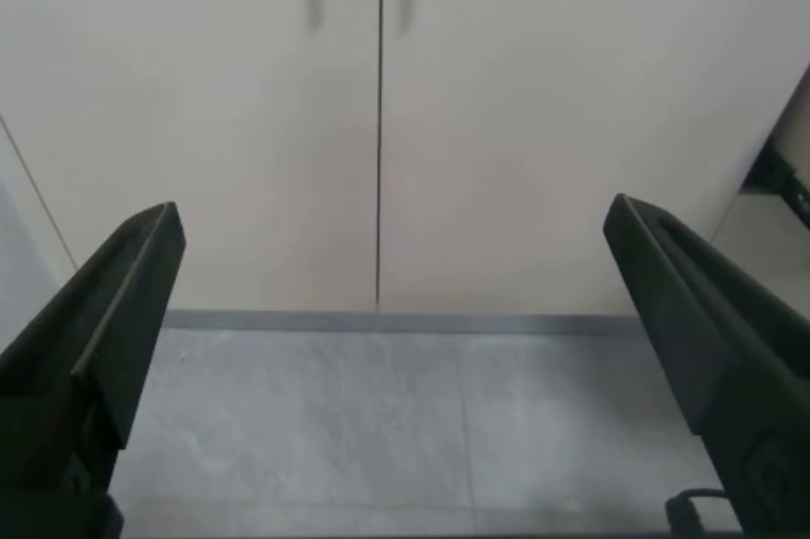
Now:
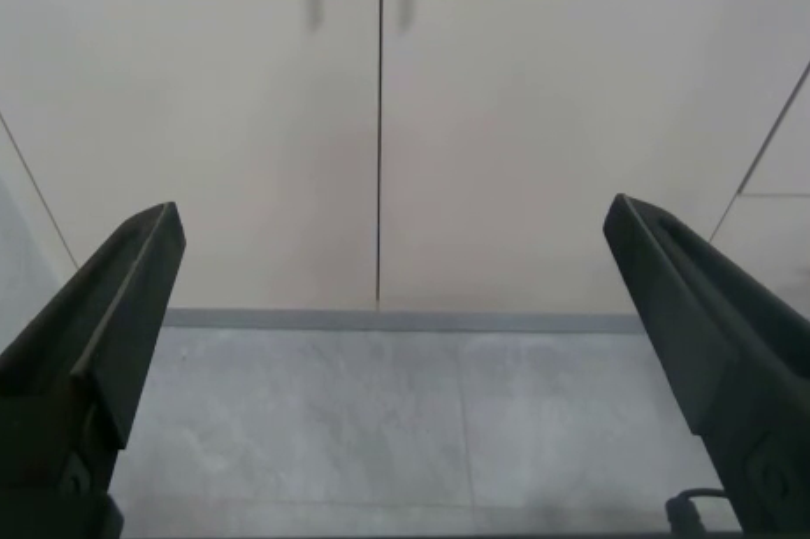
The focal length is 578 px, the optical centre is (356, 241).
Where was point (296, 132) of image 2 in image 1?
[295, 133]
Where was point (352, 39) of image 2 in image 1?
[352, 40]
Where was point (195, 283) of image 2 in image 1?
[195, 284]
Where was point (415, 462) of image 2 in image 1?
[415, 463]
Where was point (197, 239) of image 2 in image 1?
[197, 241]
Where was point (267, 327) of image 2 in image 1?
[267, 328]
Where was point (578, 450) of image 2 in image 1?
[579, 451]
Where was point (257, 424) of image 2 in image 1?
[257, 425]
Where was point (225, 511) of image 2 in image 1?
[225, 513]
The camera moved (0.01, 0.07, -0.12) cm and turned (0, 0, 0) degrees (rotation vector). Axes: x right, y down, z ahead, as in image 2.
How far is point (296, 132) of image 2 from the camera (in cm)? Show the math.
Same point in image 1: (295, 133)
Lens distortion: small
With the camera's turn undone = (295, 133) rotated by (0, 0, 0) degrees = (295, 133)
Shift in x = 295 - 296 = -1 px, too small to triangulate
Estimated depth ≈ 63.3 cm
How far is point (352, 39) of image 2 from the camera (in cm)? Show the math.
Same point in image 1: (352, 40)
Lens distortion: small
With the camera's turn undone = (352, 40) rotated by (0, 0, 0) degrees = (352, 40)
Shift in y = 40 - 39 = 1 px, too small to triangulate
Estimated depth ≈ 55.7 cm
